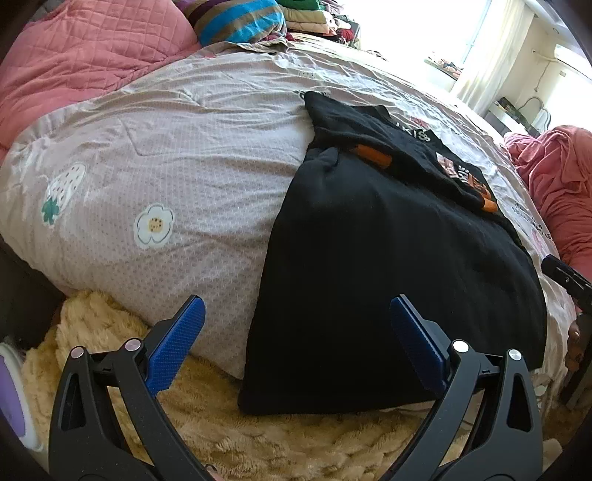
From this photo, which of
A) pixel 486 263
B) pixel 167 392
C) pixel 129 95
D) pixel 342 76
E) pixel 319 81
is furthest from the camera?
pixel 342 76

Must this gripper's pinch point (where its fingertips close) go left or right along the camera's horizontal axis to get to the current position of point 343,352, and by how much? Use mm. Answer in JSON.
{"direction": "right", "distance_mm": 29}

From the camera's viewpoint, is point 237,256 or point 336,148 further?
point 336,148

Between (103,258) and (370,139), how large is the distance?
284 mm

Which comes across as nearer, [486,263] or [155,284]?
[155,284]

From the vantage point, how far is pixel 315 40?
3.468 ft

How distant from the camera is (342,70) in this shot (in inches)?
21.06

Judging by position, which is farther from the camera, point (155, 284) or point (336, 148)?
point (336, 148)

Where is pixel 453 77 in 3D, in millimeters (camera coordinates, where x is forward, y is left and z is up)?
(1825, -1989, 1996)

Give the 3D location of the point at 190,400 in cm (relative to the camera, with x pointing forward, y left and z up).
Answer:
(10.6, 6.7, -10.6)

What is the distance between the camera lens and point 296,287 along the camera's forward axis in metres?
0.132

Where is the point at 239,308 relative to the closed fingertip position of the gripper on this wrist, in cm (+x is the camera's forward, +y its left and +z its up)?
(0.3, 3.4, -1.0)

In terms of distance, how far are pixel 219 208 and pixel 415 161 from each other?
0.227 metres

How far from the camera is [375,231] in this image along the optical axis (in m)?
0.162

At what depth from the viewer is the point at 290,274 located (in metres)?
0.133

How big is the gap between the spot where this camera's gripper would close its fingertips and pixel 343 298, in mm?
31

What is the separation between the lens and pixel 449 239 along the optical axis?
0.184 metres

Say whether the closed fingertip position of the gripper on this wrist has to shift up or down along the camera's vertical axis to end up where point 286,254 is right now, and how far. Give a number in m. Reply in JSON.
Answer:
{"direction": "up", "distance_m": 0.024}

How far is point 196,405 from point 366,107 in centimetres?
46.5

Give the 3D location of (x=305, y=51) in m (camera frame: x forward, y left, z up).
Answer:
(0.607, -0.034, 0.644)

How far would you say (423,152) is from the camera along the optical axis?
11.95 inches

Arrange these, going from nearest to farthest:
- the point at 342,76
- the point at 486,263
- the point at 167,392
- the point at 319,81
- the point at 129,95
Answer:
the point at 167,392 → the point at 486,263 → the point at 129,95 → the point at 319,81 → the point at 342,76

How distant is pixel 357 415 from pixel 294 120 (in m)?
0.345

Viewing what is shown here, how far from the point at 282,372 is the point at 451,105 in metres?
1.540

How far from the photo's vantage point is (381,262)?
153 millimetres

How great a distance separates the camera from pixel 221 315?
5.15 inches

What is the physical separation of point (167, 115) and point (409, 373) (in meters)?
0.377
